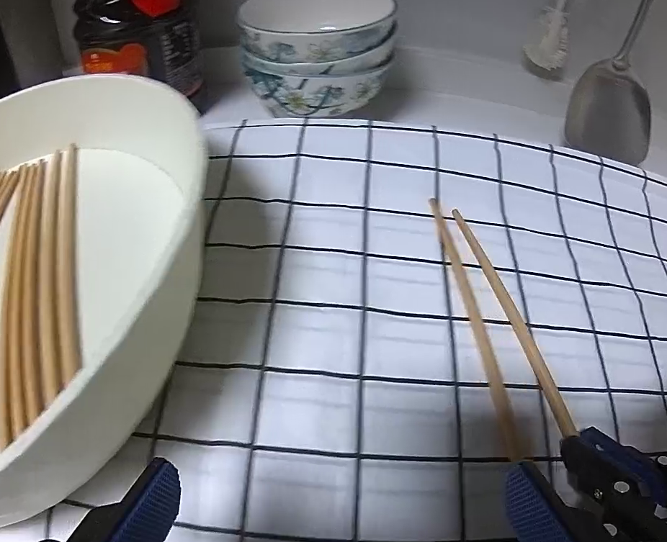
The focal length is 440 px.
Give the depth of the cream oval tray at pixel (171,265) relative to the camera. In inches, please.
It's 5.6 in away.
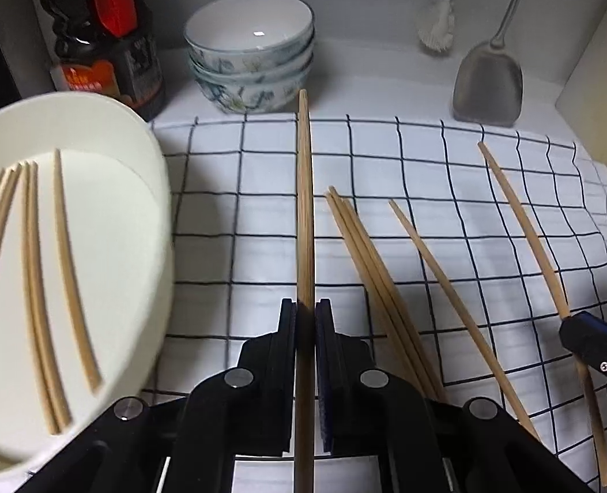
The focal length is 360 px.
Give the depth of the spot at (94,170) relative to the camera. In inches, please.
It's 9.9 in away.
